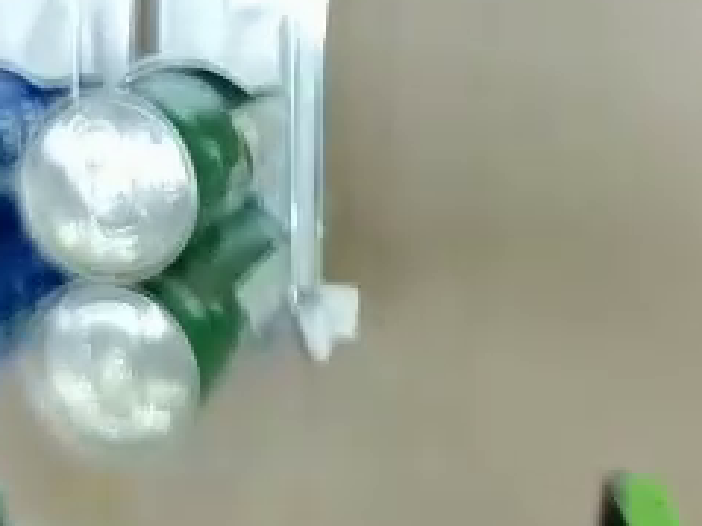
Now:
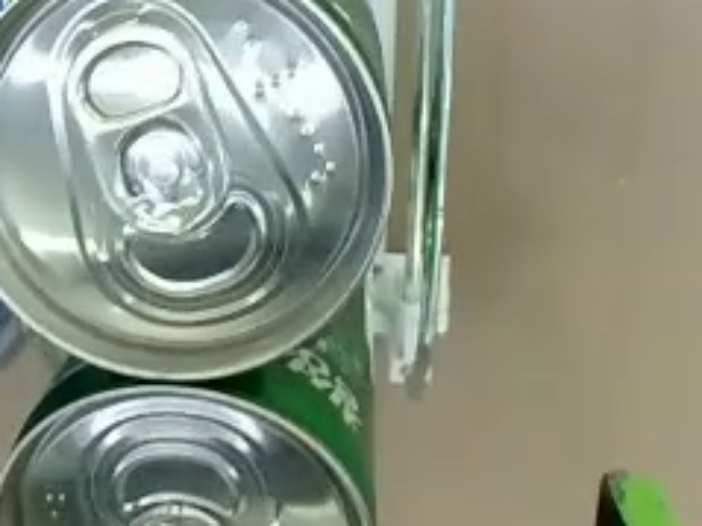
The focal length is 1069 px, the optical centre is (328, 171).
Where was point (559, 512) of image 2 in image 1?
[446, 478]
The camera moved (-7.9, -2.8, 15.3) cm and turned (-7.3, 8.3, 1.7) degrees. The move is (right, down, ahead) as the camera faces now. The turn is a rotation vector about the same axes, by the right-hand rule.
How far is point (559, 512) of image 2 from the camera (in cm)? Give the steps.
In image 1: (446, 478)
Lens distortion: too large to triangulate
Depth by eye: about 29.7 cm
